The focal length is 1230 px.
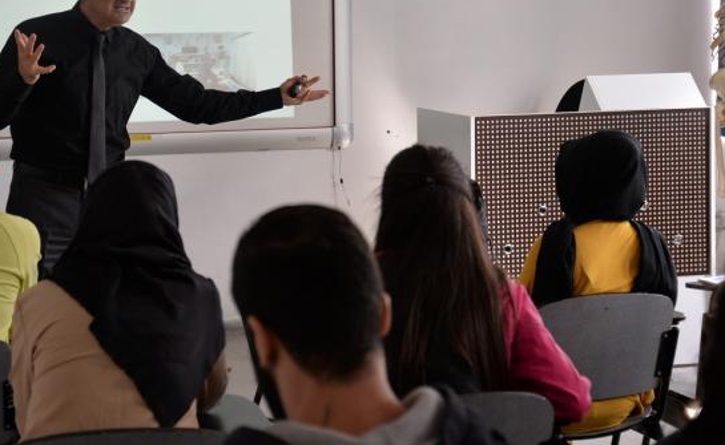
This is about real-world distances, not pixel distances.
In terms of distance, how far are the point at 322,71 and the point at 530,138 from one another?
2046mm

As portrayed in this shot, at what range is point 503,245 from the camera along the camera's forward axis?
4.17 m

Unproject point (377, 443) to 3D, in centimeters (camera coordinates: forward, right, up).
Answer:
(114, 1, -20)

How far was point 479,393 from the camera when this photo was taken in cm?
209

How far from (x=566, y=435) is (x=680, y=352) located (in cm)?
203

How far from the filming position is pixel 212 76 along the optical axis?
5.91 m

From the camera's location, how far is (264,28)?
5.92m

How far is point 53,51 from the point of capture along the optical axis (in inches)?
160

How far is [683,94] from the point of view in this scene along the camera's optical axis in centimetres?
535

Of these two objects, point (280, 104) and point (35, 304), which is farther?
point (280, 104)

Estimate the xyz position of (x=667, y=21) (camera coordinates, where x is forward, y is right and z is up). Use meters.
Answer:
(6.49, 1.63, 1.08)

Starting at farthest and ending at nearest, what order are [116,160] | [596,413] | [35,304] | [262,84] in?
[262,84], [116,160], [596,413], [35,304]

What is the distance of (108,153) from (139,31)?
1863 mm

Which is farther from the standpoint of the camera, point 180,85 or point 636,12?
point 636,12

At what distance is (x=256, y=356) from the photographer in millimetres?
1397

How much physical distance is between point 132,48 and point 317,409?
3.24m

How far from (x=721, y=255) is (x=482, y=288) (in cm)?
457

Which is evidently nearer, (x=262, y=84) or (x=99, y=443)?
(x=99, y=443)

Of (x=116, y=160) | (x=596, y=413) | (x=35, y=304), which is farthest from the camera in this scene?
(x=116, y=160)

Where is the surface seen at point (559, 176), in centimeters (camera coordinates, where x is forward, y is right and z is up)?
(318, 51, 12)

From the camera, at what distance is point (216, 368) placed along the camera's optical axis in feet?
7.56

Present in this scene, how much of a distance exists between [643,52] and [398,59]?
1.35m

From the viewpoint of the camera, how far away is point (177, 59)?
586cm
